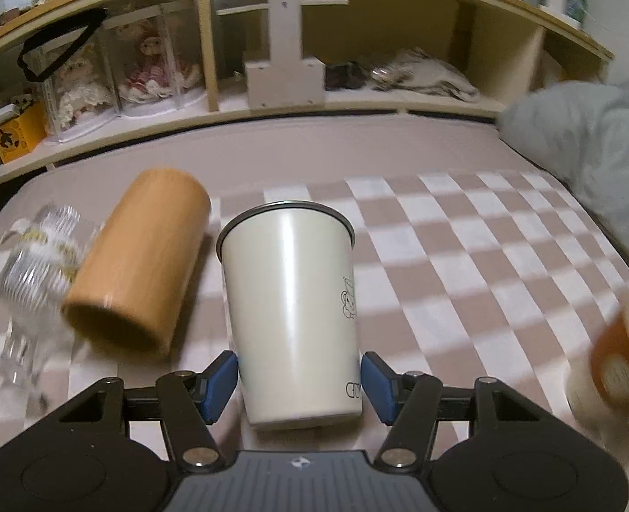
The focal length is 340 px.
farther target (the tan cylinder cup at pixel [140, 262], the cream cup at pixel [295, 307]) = the tan cylinder cup
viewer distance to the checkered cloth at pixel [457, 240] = 28 cm
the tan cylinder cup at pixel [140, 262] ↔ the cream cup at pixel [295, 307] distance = 9 cm
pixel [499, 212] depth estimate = 30 cm
